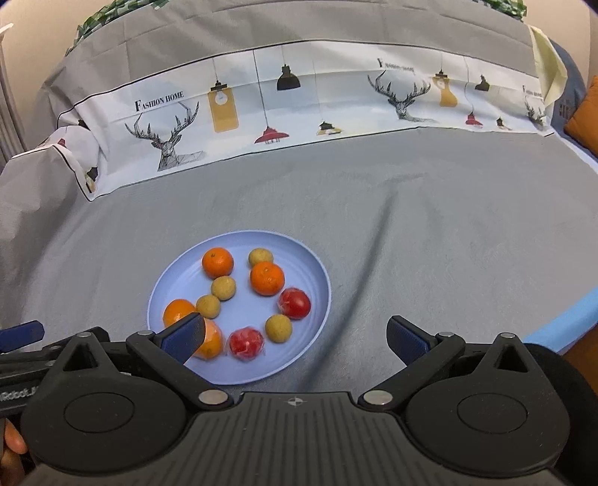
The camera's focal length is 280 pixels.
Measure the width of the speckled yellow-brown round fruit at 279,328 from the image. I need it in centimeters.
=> Roughly 2.5 centimetres.
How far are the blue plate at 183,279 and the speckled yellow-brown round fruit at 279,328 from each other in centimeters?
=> Roughly 14.7 centimetres.
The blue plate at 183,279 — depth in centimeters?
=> Roughly 32.6 centimetres.
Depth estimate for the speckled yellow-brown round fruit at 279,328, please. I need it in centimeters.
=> Roughly 25.4 centimetres.
